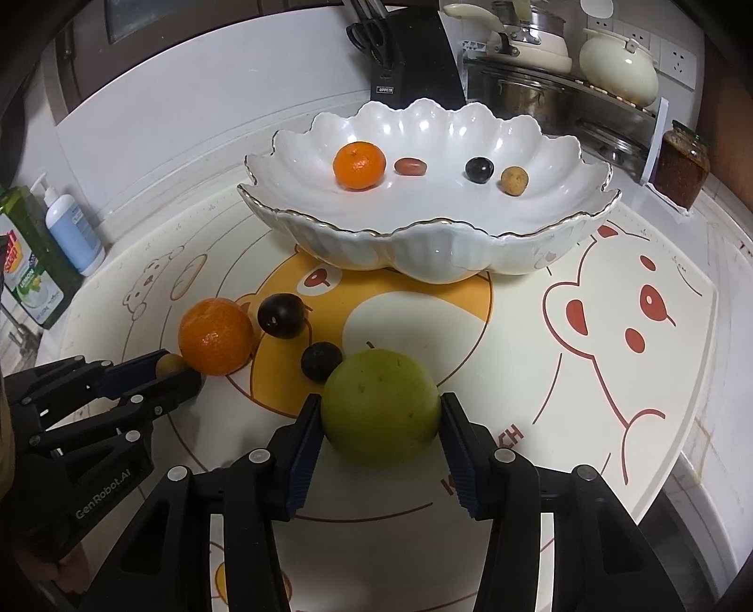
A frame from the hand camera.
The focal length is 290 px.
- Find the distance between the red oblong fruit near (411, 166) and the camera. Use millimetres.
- 247 millimetres
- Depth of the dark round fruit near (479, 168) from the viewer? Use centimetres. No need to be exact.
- 23 centimetres
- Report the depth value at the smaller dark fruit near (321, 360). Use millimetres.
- 140 millimetres
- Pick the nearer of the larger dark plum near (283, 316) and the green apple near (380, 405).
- the green apple
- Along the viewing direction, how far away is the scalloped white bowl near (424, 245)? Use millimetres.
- 109 millimetres
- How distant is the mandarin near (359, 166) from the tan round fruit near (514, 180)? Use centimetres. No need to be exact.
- 14 centimetres
